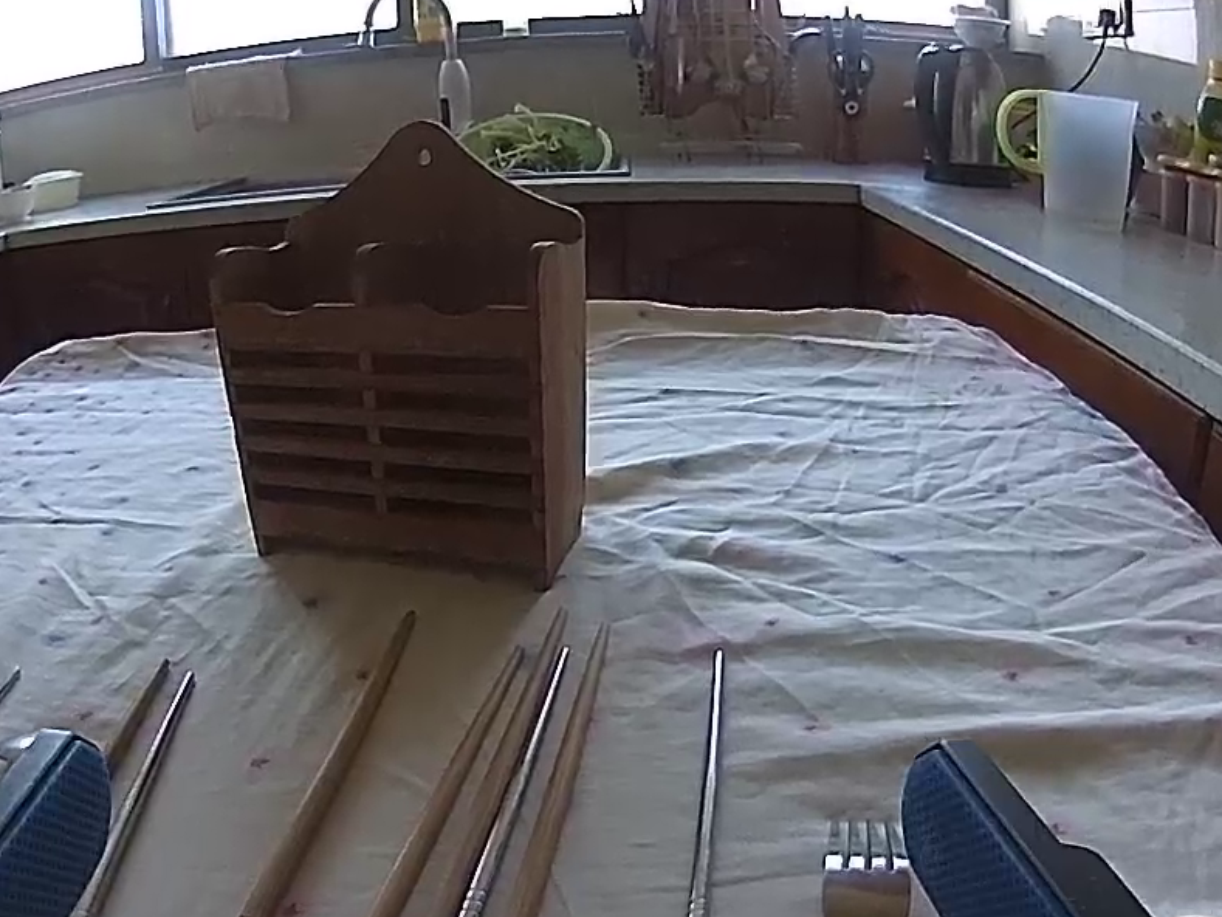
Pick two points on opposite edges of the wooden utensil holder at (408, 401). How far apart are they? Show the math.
Real size ≈ 19.3 cm
Opposite edges: (398, 127), (398, 561)
Size in pixels = 561 - 127 = 434 px
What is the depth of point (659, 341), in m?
0.68
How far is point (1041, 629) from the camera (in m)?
0.33
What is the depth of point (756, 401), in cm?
58.1
